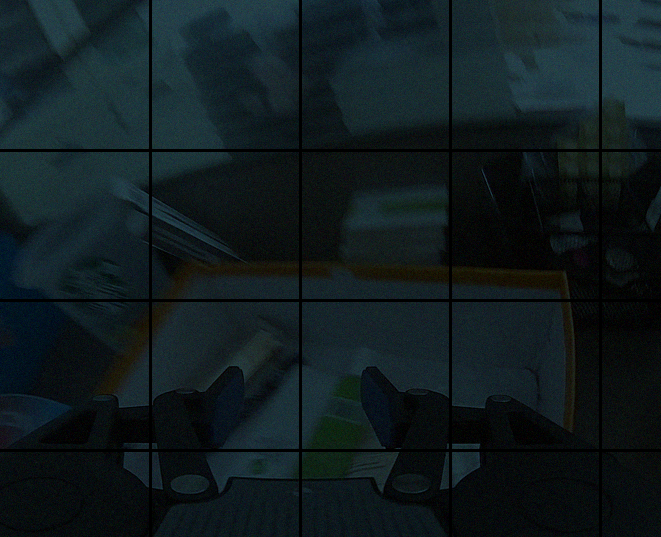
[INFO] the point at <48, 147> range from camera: 44.5 cm
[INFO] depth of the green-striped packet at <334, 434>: 23.5 cm
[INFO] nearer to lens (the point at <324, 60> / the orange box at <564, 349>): The orange box at <564, 349>
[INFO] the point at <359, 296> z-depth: 25.6 cm
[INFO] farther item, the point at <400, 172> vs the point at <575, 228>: The point at <400, 172>
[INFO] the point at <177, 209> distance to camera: 45.0 cm
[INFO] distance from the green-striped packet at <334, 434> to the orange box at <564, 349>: 15.5 cm
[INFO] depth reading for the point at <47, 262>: 28.5 cm
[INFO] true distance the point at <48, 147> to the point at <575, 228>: 66.8 cm
